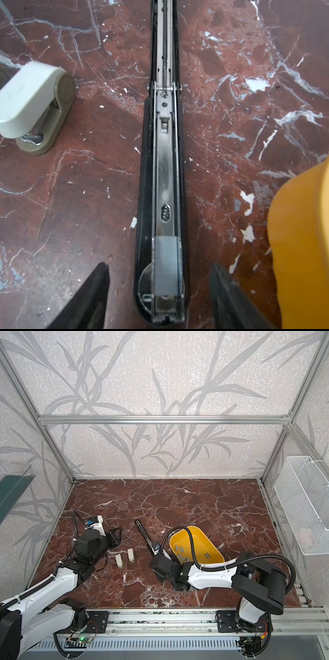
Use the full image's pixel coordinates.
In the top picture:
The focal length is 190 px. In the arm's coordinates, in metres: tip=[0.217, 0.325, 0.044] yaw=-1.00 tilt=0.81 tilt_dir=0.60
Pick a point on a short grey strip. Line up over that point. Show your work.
Short grey strip: at (165, 256)
Where the gripper would land: (155, 269)
Error right in the picture: about 0.007 m
Error up in the picture: about 0.006 m
Picture right, in the arm's axes = (cos(yaw), sin(yaw)) = (cos(-1.00), sin(-1.00)) = (0.540, -0.841)
Picture up, in the arm's axes = (-sin(yaw), cos(yaw)) = (0.841, 0.540)
Move = error right * picture right + error up * picture up = 0.007 * (0.540, -0.841) + 0.006 * (0.841, 0.540) = (0.009, -0.003) m
New position = tip + move = (0.217, 0.325) + (0.009, -0.003) = (0.226, 0.322) m
Length of the move = sqrt(0.009^2 + (-0.003)^2) = 0.009 m
Lined up before moving (within 0.02 m)? 0.009 < 0.02, so yes
